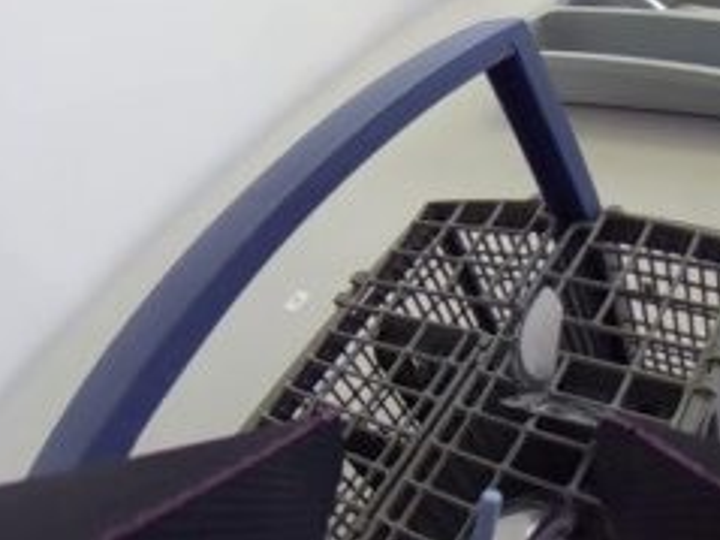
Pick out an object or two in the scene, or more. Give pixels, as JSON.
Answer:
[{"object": "basket", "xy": [676, 336]}]

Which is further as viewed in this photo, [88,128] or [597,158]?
[88,128]

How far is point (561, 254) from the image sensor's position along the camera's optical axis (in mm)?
238

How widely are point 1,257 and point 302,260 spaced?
0.318m

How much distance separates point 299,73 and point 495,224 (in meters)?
0.601

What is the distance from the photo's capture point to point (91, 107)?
2.125 feet

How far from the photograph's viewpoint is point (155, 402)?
0.429 feet

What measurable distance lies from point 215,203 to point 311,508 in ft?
2.046

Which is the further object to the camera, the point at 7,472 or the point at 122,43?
the point at 122,43

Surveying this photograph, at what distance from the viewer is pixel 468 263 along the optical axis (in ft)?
0.849

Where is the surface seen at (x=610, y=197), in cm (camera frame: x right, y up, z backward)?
(16.7, 4.9, -43.6)

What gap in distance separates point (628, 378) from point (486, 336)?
51mm

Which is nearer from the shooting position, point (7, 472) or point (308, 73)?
point (7, 472)

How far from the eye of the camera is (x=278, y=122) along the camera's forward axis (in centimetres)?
80.3

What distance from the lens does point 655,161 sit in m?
0.442

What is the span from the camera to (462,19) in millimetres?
806

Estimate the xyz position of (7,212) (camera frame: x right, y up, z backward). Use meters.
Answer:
(-0.349, 0.054, -0.609)

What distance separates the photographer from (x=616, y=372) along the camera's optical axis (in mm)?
194
